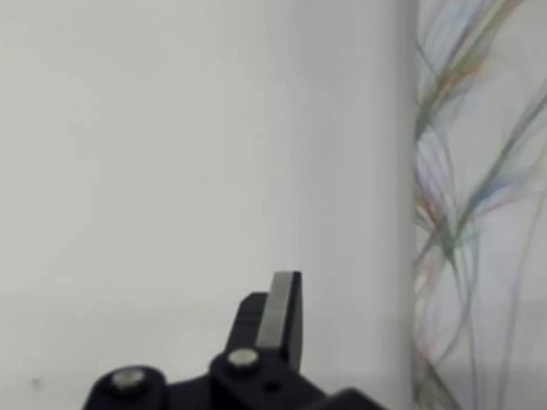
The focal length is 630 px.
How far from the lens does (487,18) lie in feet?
0.504

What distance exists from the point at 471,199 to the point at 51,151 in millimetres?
132

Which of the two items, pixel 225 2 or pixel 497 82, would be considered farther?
pixel 225 2

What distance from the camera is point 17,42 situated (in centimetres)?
20.2

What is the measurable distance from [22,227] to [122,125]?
4.9 cm

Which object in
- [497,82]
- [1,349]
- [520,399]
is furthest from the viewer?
[1,349]

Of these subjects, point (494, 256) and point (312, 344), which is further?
point (312, 344)

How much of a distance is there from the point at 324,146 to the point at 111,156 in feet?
0.224

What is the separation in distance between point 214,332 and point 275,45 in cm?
9.9

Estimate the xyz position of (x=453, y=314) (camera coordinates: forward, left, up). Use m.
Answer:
(0.176, -0.052, -0.032)

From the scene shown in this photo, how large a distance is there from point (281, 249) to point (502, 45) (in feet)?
0.318

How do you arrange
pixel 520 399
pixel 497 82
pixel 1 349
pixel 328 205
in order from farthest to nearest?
pixel 1 349 → pixel 328 205 → pixel 520 399 → pixel 497 82

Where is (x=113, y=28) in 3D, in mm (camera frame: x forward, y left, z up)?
(198, 47, 53)

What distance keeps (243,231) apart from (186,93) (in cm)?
4.8

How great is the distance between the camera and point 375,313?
0.218 metres

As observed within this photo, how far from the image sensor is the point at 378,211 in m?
0.209

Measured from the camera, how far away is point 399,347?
0.220m

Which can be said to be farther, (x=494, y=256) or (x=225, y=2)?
(x=225, y=2)

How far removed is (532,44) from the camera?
0.154 meters

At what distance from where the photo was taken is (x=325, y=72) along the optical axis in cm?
19.6

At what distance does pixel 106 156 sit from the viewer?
209mm

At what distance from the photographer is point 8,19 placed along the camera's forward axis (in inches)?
7.88

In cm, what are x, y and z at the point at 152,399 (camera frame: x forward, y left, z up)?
(10.5, 2.0, -3.2)
